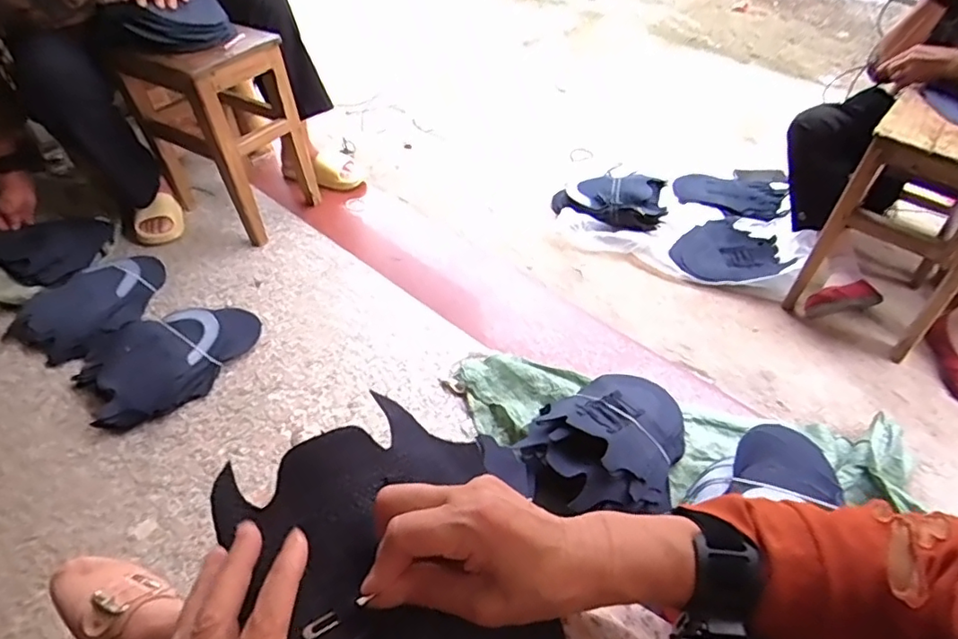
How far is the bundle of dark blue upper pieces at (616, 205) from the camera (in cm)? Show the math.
Edge pixels: (551, 200), (666, 209)
True size: about 30.8 cm
Size in the image = sqrt((666 - 551)^2 + (209 - 200)^2) = 115 px
Focal length: about 560 px
Distance from the camera = focal length * true size / size in the image = 560 * 30.8 / 115 = 150.0 cm
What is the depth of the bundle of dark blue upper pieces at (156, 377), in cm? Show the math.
Edge pixels: (76, 386), (251, 313)
True size: about 36.1 cm
Size in the image = sqrt((251 - 76)^2 + (386 - 313)^2) = 190 px
Distance from the camera = focal length * true size / size in the image = 560 * 36.1 / 190 = 106.4 cm
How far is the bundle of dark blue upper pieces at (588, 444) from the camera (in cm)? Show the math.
Edge pixels: (512, 445), (684, 444)
True size: about 27.5 cm
Size in the image = sqrt((684 - 512)^2 + (445 - 444)^2) = 172 px
Distance from the camera = focal length * true size / size in the image = 560 * 27.5 / 172 = 89.5 cm
